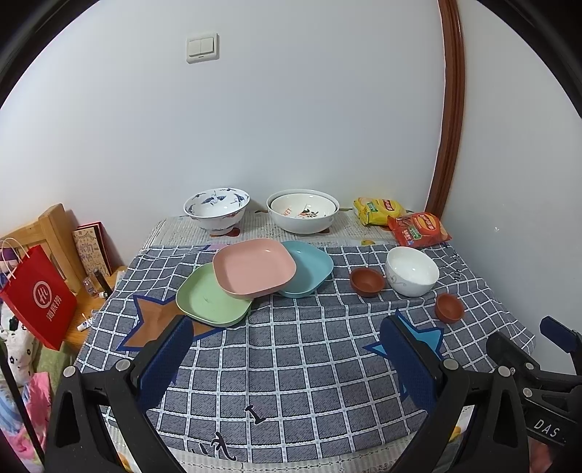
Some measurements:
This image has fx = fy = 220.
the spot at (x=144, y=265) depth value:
0.468 meters.
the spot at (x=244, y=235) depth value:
0.581 meters.
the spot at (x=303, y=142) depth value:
0.598 meters.
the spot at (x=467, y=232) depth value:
0.594 meters.
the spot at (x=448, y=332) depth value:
0.331 meters.
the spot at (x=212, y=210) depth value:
0.633 meters.
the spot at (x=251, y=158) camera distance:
0.609 meters.
